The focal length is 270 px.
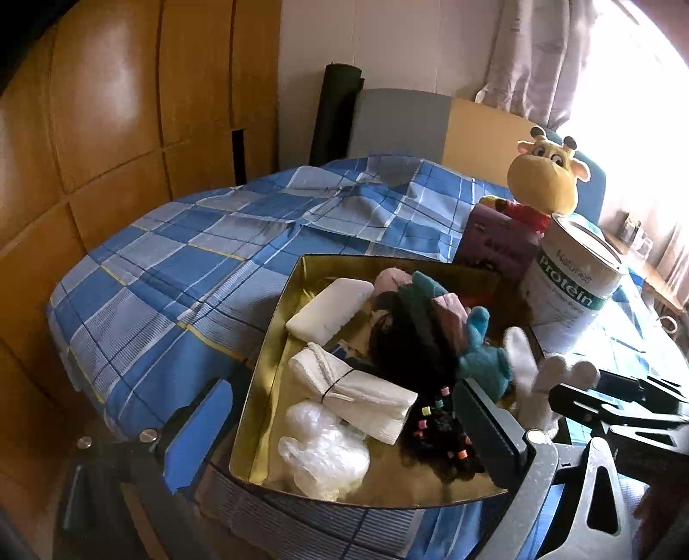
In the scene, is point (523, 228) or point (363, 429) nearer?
point (363, 429)

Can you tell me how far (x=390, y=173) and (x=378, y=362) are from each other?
65.4 centimetres

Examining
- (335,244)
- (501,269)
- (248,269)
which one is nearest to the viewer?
(501,269)

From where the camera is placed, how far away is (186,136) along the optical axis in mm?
702

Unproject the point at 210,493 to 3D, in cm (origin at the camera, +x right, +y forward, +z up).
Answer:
(-11.2, 16.0, -16.4)

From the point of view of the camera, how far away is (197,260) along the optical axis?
0.411 m

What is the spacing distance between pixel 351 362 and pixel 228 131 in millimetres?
1122

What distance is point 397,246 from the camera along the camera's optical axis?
0.450 metres

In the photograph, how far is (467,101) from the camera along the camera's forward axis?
715 millimetres

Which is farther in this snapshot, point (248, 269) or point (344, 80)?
point (344, 80)

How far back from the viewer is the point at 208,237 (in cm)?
47.3

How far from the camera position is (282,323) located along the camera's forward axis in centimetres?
27.6

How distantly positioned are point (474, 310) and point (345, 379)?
12.7 cm

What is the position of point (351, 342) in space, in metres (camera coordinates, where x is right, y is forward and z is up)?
(0.011, 0.295, -0.046)

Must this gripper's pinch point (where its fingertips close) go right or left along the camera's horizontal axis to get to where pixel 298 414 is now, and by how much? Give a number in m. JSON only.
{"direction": "left", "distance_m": 0.032}

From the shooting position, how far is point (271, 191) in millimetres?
677

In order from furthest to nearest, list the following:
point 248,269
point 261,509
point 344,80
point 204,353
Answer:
point 344,80 > point 248,269 > point 204,353 > point 261,509

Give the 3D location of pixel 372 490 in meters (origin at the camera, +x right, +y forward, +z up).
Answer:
(0.025, 0.176, -0.155)

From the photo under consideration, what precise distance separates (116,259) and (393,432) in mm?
606

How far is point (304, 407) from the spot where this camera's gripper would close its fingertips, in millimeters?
77

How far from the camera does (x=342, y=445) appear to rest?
169 mm

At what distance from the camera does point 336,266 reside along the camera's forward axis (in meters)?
0.347

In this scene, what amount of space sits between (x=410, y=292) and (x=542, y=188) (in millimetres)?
230

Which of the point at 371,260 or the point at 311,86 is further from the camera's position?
the point at 311,86

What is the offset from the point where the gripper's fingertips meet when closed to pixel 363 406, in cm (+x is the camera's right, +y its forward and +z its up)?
(1.5, 5.0, -4.1)

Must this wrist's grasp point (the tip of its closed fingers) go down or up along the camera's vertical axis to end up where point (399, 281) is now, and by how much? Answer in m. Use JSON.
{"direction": "up", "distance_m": 0.057}

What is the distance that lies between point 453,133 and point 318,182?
57.2 cm
